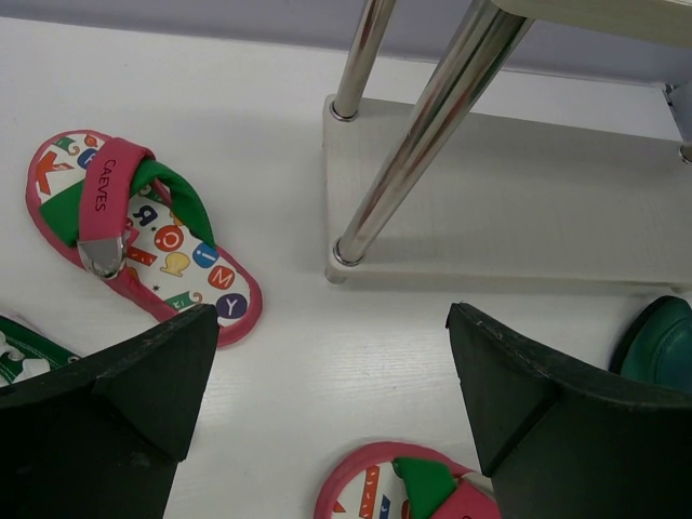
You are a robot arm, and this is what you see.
Measuring sideways from the green sneaker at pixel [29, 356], which edge of the frame, left or right, could a ruler reach in the shortest distance?
left
To push the green sneaker toward the gripper, which side of it should your hand go on, right or left, as seen from the camera?
left
